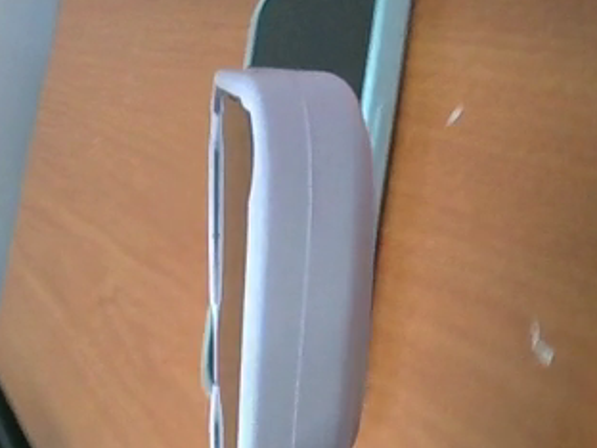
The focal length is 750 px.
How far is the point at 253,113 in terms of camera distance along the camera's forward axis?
75 mm

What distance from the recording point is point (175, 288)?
0.331 meters

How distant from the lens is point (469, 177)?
20.2 cm

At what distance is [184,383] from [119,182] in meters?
0.132

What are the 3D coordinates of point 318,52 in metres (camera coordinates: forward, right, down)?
(0.244, 0.006, -0.054)

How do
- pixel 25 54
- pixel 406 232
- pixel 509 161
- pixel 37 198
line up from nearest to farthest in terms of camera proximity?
pixel 509 161, pixel 406 232, pixel 37 198, pixel 25 54

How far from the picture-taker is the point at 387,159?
22.9 cm

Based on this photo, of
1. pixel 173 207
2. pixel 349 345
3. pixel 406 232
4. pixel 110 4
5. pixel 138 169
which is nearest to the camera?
pixel 349 345

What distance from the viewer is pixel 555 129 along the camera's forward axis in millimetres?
182

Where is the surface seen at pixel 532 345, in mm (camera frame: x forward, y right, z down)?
(177, 56, 29)

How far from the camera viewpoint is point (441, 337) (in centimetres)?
20.1

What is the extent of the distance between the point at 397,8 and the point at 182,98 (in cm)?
15.2

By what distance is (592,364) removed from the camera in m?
0.164

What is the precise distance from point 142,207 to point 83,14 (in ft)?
0.593

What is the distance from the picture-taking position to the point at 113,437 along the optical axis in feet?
1.191

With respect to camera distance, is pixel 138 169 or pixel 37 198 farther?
pixel 37 198

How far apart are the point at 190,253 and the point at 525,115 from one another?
0.569ft

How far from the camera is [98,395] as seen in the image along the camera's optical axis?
386 mm

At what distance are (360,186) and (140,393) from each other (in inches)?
11.56

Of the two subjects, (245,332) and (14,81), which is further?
(14,81)

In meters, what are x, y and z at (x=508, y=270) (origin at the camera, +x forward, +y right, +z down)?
(0.187, 0.052, 0.012)

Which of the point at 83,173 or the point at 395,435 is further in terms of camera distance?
the point at 83,173

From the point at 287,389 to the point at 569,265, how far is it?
11.7cm
